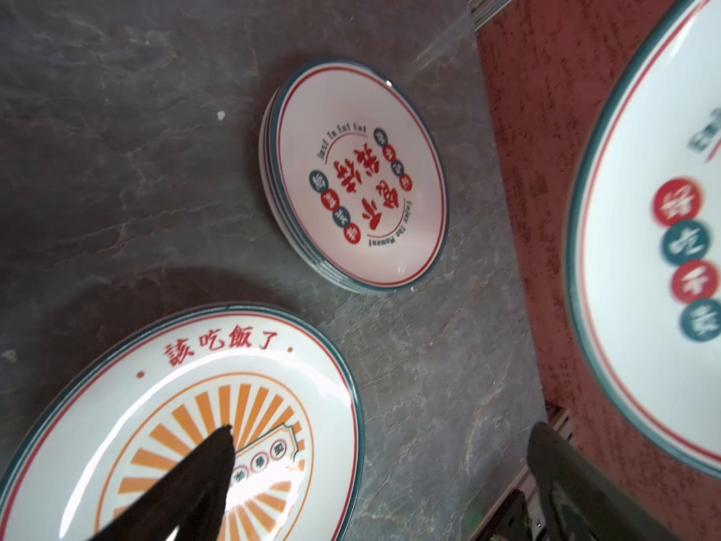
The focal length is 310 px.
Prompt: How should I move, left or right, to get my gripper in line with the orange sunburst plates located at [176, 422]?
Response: left

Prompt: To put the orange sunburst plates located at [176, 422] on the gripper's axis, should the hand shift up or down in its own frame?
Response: down

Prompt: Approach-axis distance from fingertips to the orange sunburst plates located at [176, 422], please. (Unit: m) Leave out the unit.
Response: 0.054

